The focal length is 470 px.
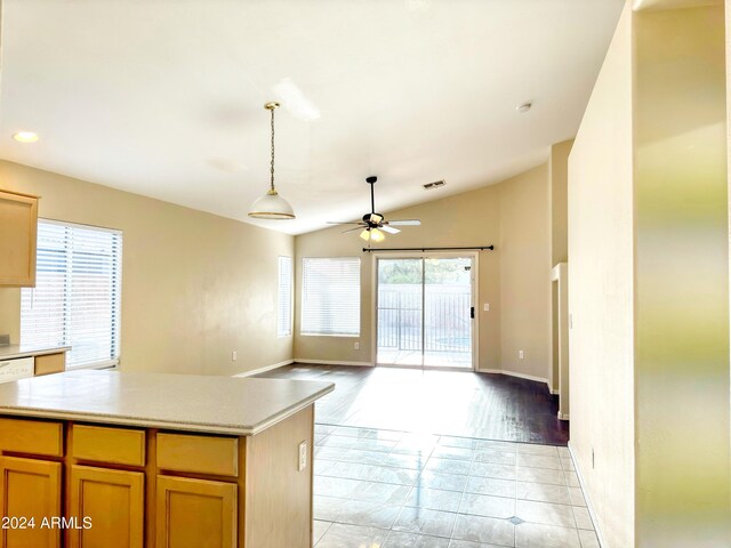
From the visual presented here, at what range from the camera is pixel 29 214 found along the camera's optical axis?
3.65 meters

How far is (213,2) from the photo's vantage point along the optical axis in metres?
2.34

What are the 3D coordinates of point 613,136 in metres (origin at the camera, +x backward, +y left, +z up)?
(-2.14, -1.13, 0.62)

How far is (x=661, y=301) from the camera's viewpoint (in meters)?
1.71

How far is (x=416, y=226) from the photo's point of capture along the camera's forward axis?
8.53m

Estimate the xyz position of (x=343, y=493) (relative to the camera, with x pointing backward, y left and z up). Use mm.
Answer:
(-3215, 152, -1497)

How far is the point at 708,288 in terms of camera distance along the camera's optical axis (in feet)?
5.45

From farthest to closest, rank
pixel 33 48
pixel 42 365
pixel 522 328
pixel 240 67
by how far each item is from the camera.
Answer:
pixel 522 328, pixel 42 365, pixel 240 67, pixel 33 48

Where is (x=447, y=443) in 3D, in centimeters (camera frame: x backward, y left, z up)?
(-426, -74, -153)

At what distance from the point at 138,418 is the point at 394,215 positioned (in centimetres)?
720

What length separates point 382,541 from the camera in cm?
260

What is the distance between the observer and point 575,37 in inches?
131

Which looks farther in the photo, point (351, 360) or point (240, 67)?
point (351, 360)

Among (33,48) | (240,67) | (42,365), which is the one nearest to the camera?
(33,48)

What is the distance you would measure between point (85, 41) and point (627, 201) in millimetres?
2754

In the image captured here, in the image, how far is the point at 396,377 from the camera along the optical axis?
297 inches

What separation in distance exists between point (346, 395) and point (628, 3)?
5234mm

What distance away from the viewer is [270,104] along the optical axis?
3482 mm

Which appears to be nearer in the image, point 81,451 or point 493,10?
point 81,451

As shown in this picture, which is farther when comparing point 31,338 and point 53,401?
point 31,338

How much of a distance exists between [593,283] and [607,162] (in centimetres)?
78

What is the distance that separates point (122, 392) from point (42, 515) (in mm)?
554

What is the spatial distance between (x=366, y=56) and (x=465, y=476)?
3.03 m
